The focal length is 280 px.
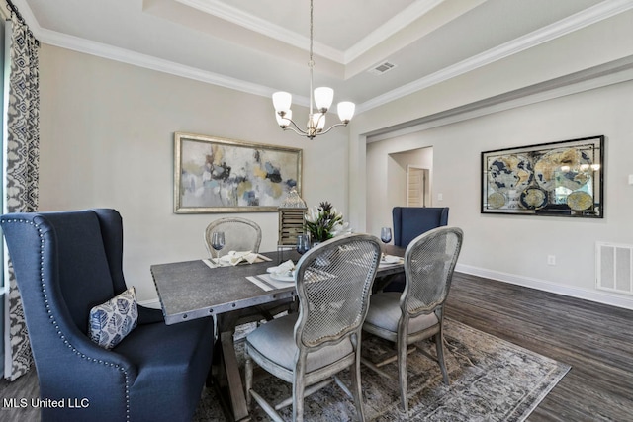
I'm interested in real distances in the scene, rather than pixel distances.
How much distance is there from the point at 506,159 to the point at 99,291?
4.93m

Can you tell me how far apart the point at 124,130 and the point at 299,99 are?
2241 mm

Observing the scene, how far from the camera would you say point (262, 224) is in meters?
3.77

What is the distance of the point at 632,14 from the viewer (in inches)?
84.4

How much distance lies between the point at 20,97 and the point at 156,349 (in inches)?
82.2

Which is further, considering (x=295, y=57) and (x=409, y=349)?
(x=295, y=57)

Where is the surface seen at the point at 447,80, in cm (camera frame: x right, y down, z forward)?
(155, -155, 332)

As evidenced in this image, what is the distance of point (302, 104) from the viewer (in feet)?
13.6

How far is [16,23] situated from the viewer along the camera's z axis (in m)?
2.00

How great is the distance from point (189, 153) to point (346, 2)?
2.23m

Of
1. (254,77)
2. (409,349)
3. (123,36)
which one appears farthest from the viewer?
(254,77)

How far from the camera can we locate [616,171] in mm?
3217

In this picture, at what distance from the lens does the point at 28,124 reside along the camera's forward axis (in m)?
2.09

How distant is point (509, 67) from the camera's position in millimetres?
2818

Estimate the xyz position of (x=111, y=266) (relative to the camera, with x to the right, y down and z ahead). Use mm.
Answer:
(-1219, 329, 1667)

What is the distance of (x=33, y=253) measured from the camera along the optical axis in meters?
1.08

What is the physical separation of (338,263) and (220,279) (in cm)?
77

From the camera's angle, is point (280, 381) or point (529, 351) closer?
point (280, 381)

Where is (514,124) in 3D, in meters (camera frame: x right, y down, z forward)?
(2.90, -1.27, 4.11)

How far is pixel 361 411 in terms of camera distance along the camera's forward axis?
1438mm

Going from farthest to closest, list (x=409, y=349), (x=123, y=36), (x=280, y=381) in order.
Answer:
1. (x=123, y=36)
2. (x=409, y=349)
3. (x=280, y=381)

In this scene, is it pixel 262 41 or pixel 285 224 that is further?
pixel 262 41

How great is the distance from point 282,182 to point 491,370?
9.82 feet
